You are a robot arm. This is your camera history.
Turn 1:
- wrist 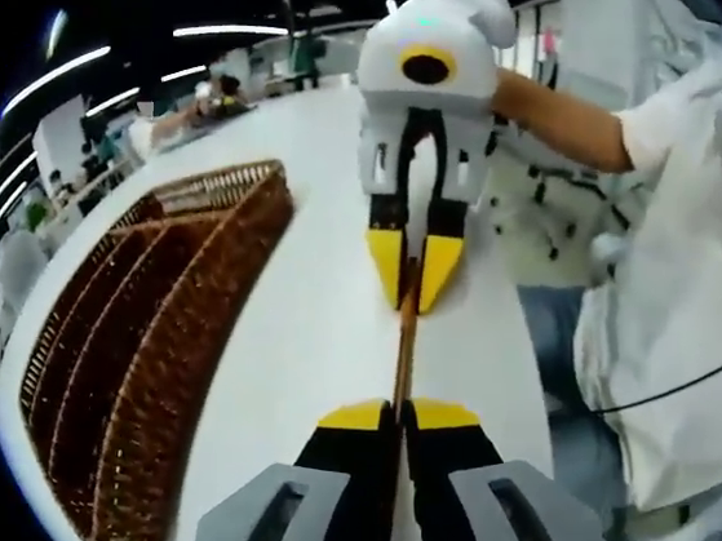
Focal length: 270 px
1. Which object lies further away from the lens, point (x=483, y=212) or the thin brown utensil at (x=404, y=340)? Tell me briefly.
Point (x=483, y=212) is farther.
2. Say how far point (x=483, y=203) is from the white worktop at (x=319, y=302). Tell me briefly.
Roughly 0.191 metres in a straight line.
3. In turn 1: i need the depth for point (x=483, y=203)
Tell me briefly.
Somewhere near 0.254 metres.
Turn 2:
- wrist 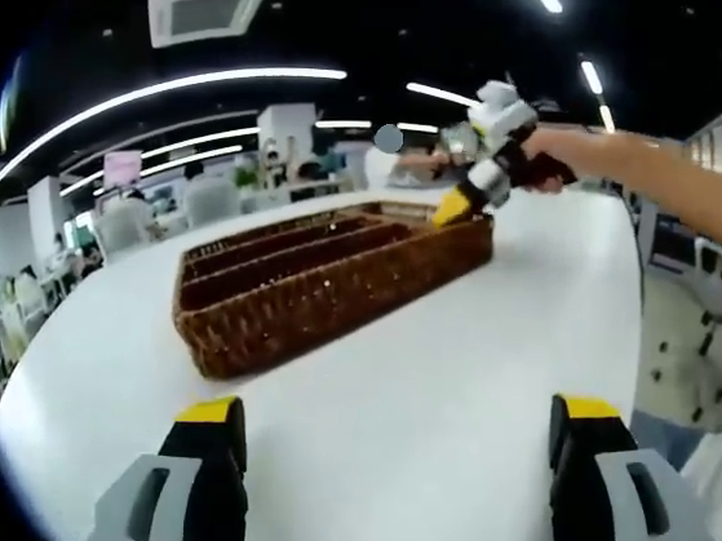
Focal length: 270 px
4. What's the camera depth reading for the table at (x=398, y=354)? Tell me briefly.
It's about 0.172 metres away.
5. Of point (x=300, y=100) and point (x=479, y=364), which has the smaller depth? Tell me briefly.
Looks like point (x=479, y=364).
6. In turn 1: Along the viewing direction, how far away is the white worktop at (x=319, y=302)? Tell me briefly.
Close to 0.182 metres.
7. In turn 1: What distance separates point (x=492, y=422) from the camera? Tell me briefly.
Approximately 0.111 metres.
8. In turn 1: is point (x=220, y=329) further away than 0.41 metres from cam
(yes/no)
No
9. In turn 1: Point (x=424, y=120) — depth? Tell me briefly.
About 0.161 metres.
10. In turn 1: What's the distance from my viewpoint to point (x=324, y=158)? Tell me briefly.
0.384 metres.
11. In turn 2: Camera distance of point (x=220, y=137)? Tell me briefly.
3.658 metres, roughly.
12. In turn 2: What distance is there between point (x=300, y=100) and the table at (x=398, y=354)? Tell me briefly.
Around 4.483 metres, point to point.
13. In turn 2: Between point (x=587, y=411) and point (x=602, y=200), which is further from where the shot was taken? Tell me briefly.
Point (x=602, y=200) is farther.
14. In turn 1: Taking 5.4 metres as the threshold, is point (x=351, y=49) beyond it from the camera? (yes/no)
No
